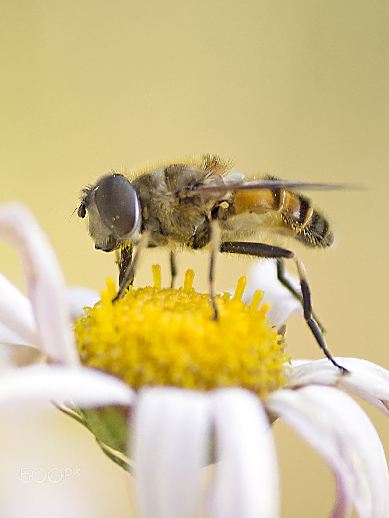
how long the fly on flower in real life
0.011 metres
